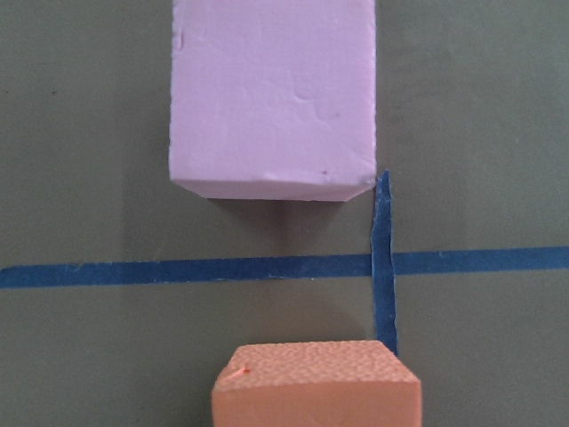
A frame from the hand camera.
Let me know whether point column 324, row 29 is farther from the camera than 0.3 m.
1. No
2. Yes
1.
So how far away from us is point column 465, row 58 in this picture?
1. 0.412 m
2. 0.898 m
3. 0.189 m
3.
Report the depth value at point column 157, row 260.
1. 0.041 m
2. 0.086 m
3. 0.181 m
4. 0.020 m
3.
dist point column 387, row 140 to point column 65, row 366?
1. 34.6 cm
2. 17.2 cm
2.
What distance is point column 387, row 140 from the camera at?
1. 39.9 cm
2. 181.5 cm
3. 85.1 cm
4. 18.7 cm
4.
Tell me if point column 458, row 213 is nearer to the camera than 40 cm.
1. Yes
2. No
1.
